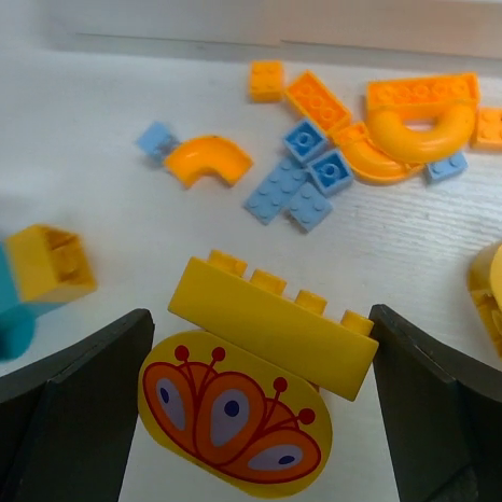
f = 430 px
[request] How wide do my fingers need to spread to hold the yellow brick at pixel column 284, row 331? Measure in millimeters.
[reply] 19 millimeters
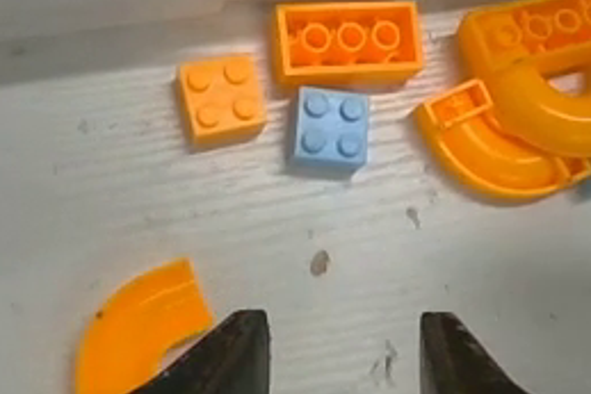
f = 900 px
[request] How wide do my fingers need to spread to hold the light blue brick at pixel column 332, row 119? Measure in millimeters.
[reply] 16 millimeters
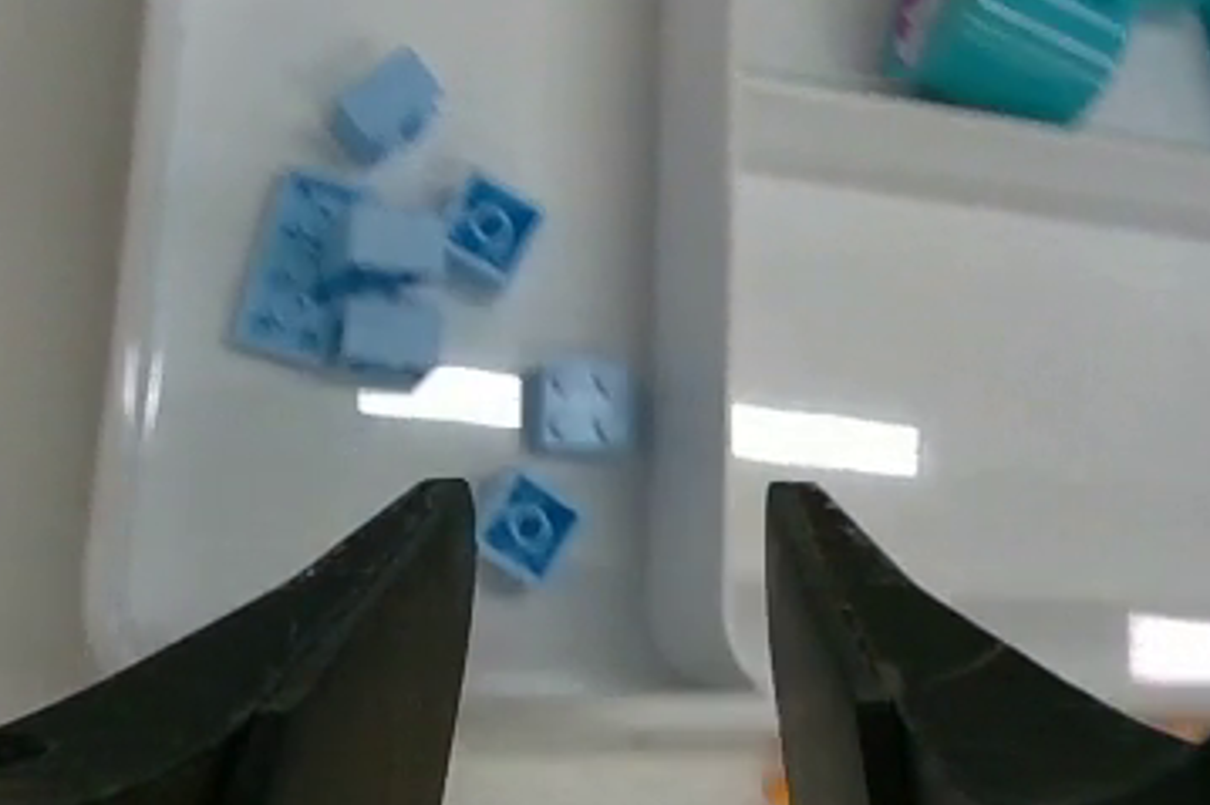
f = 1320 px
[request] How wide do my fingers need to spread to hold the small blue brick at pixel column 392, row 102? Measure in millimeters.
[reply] 19 millimeters
